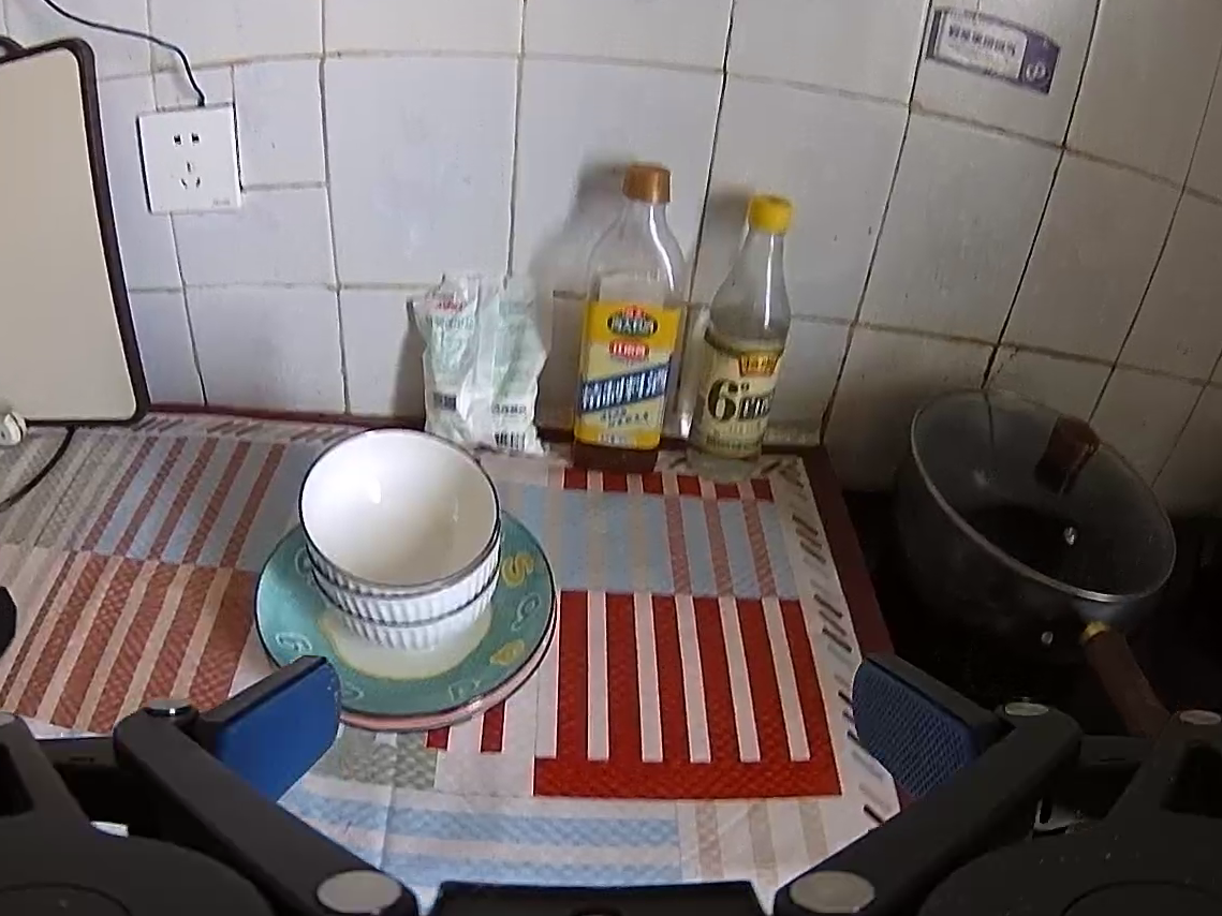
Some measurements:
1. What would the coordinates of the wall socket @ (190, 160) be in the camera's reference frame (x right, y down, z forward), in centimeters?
-33.0, -26.5, 56.2
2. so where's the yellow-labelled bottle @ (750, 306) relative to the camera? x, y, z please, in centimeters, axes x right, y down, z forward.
12.4, -13.7, 60.8
